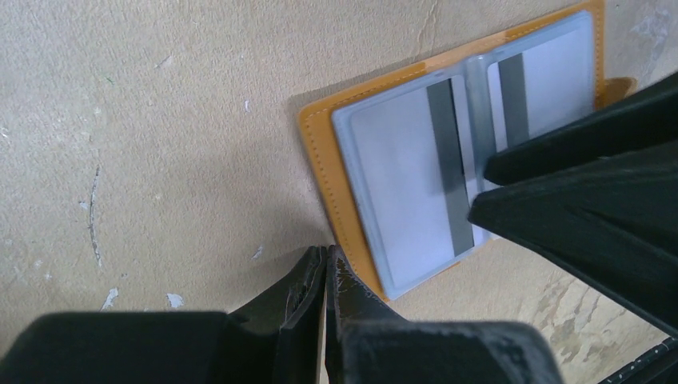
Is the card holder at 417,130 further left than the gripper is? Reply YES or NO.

NO

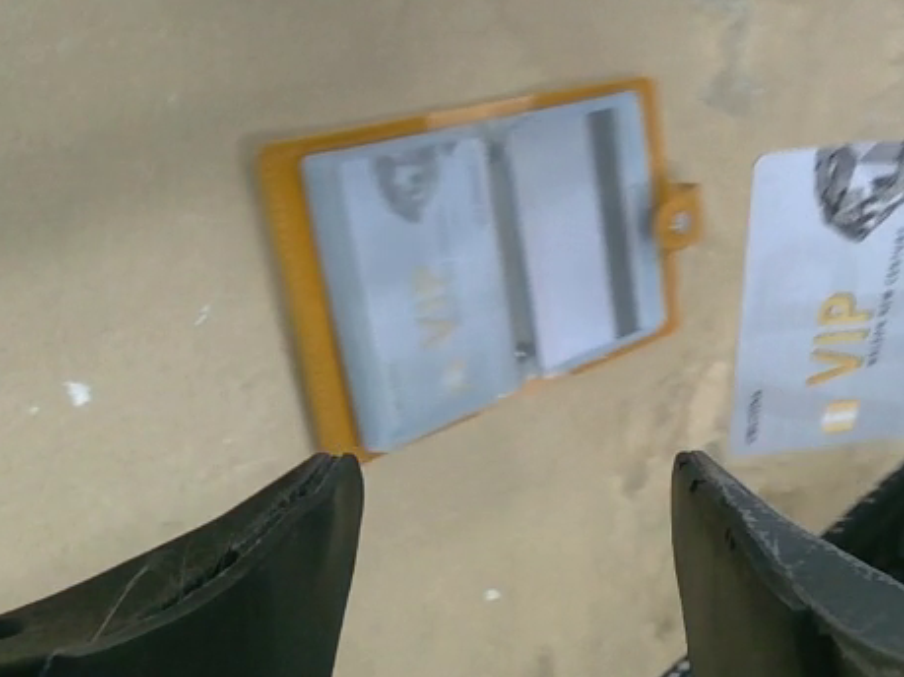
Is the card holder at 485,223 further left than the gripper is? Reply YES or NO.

YES

